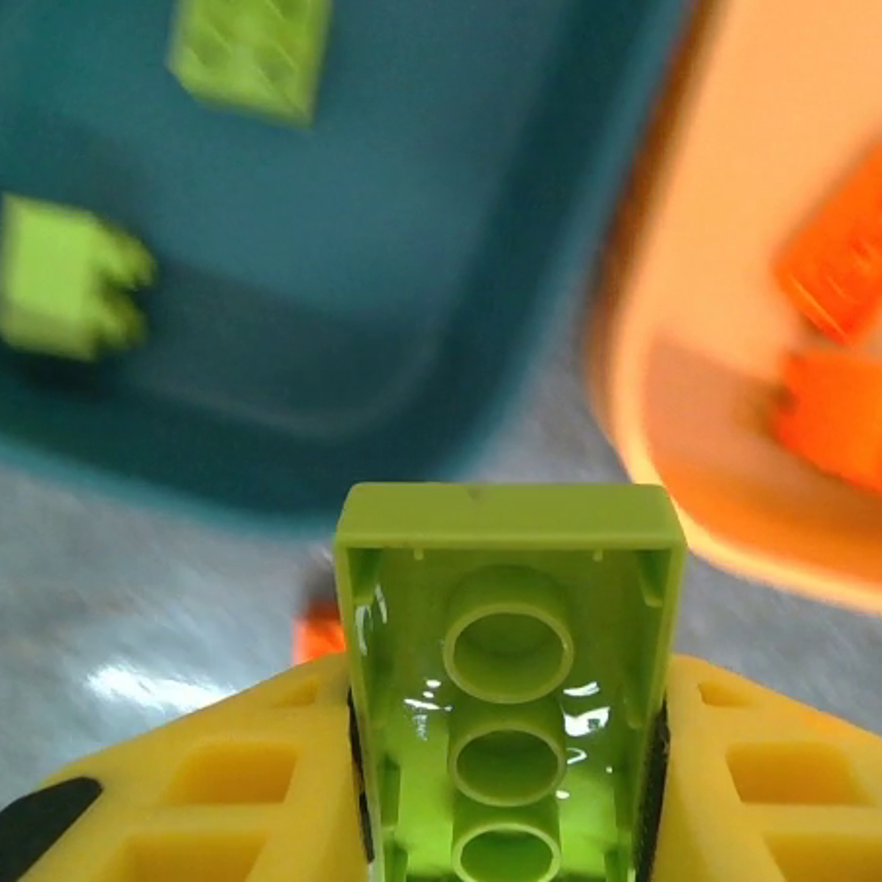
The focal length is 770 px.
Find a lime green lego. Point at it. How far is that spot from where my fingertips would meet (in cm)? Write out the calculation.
Where the fingertips would meet: at (507, 700), depth ≈ 9.4 cm
Lime green lego: at (509, 610), depth ≈ 7.0 cm
Forward = object depth - fingertip depth = 7.0 - 9.4 = -2.4 cm
Right of the fingertips ≈ 0.0 cm
Down from the fingertips ≈ -1.7 cm
Distance = √(forward² + right² + down²) = √((-2.4)² + 0.0² + (-1.7)²) = 2.9 cm
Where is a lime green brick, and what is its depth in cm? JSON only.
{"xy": [68, 269], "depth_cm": 17.7}
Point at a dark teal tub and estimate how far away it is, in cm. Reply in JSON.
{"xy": [372, 269], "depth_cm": 22.0}
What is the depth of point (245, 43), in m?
0.19
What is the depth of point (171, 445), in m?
0.19
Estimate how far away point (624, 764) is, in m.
0.07
